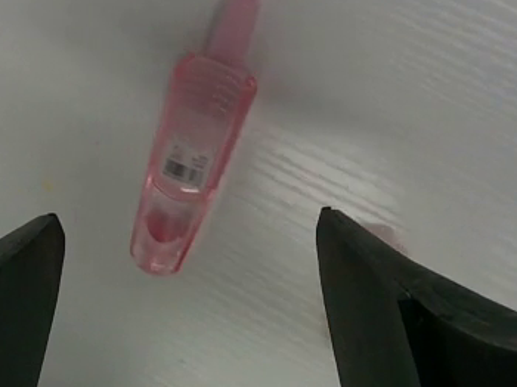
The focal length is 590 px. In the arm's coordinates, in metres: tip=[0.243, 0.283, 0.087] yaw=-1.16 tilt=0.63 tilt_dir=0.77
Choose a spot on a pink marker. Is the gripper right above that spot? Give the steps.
Pink marker: pixel (211, 92)
Going straight down, the gripper lands at: (236, 159)
Gap right in the picture: about -0.006 m
Gap up in the picture: about 0.026 m
Picture right, in the arm's axes = (cos(yaw), sin(yaw)) = (cos(-1.16), sin(-1.16)) = (0.399, -0.917)
Picture up, in the arm's axes = (-sin(yaw), cos(yaw)) = (0.917, 0.399)
Move = gap right * picture right + gap up * picture up = -0.006 * (0.399, -0.917) + 0.026 * (0.917, 0.399) = (0.021, 0.016) m
Goal = tip + move = (0.243, 0.283) + (0.021, 0.016) = (0.264, 0.299) m
Distance to move = sqrt(0.021^2 + 0.016^2) = 0.026 m
Lined up (within 0.02 m)? 0.026 >= 0.02, so no
